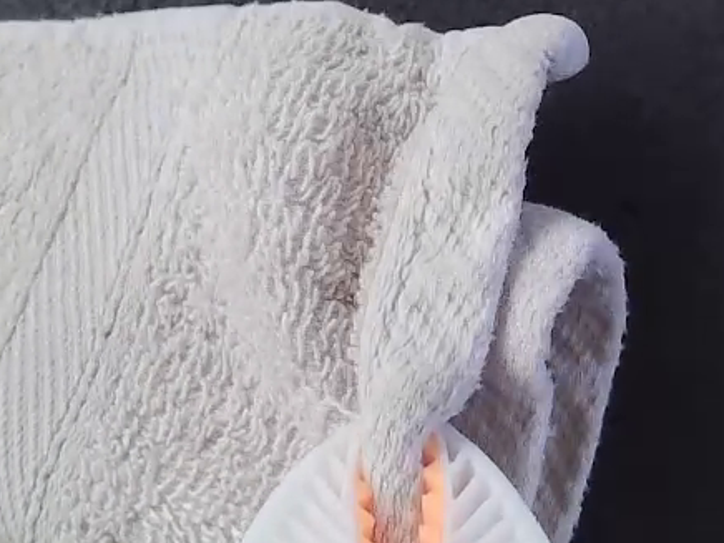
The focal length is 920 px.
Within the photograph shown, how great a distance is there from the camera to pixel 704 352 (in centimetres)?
13.2

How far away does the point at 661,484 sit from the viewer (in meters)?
0.132

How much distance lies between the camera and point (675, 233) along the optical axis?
0.135 meters

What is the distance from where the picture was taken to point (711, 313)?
13.2cm

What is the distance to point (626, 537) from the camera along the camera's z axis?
0.132 meters

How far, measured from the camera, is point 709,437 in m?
0.130
